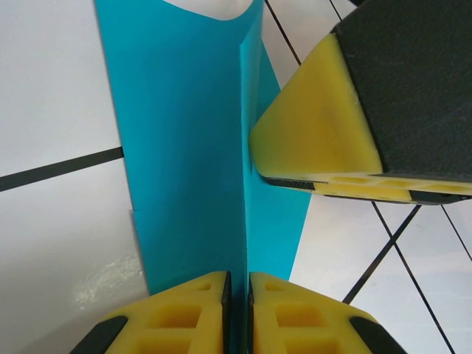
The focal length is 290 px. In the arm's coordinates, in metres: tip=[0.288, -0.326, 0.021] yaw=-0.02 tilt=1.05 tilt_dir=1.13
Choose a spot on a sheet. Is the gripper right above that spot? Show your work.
Sheet: pixel (184, 147)
Spot straight below the gripper: (238, 285)
Error right in the picture ≈ -0.019 m
Error up in the picture ≈ 0.051 m
Picture right, in the arm's axes = (cos(yaw), sin(yaw)) = (cos(-0.02), sin(-0.02)) = (1.000, -0.020)
Picture up, in the arm's axes = (-sin(yaw), cos(yaw)) = (0.020, 1.000)
Move = error right × picture right + error up × picture up = -0.019 × (1.000, -0.020) + 0.051 × (0.020, 1.000) = (-0.018, 0.051) m
Goal = tip + move = (0.288, -0.326) + (-0.018, 0.051) = (0.270, -0.275) m
Distance to move = √((-0.018)² + 0.051²) = 0.054 m
Lined up (within 0.02 m)? 0.054 ≥ 0.02, so no
